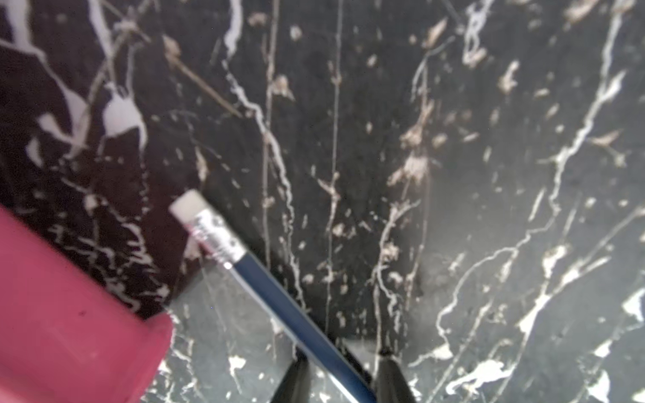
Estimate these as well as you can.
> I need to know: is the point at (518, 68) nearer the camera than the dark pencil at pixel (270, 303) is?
yes
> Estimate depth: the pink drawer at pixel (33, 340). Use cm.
about 5.4 centimetres
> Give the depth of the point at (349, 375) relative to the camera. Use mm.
about 89 millimetres
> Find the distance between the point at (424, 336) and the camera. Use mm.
about 84 millimetres
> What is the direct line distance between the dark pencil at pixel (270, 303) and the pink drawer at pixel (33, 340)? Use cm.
about 4.5 centimetres
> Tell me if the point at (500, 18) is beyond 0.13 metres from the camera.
no
